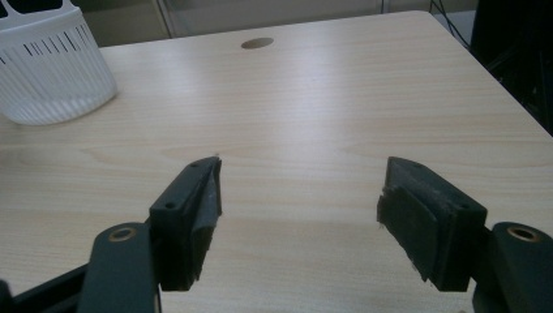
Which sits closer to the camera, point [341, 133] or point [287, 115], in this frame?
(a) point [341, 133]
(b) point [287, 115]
(a) point [341, 133]
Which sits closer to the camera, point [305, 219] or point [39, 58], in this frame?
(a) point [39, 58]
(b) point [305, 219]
(b) point [305, 219]
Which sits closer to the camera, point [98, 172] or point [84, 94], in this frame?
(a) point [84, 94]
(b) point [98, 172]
(b) point [98, 172]
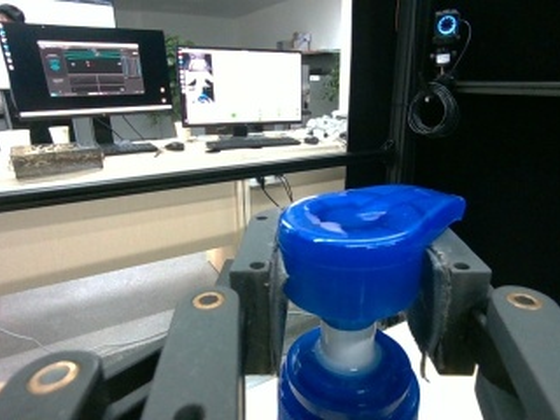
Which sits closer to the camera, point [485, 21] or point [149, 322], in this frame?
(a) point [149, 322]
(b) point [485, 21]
(b) point [485, 21]
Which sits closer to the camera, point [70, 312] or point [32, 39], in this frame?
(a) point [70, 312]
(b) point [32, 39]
(b) point [32, 39]
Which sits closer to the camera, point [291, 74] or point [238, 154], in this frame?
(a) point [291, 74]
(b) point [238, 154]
(b) point [238, 154]
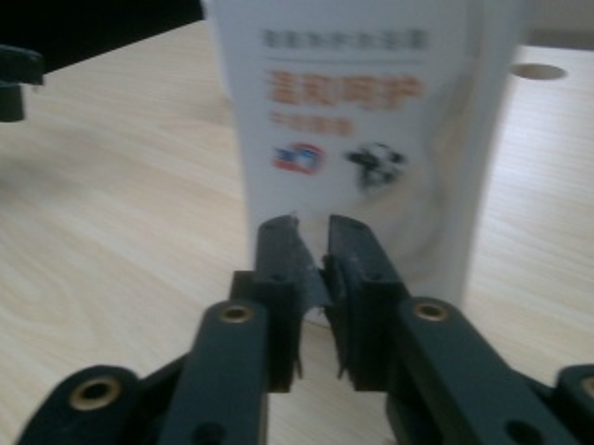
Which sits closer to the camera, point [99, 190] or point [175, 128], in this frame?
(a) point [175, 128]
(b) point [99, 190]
(b) point [99, 190]
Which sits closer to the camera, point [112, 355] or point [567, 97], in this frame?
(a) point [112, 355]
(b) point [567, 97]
(a) point [112, 355]
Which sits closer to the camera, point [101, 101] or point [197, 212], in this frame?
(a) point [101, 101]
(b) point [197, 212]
(b) point [197, 212]
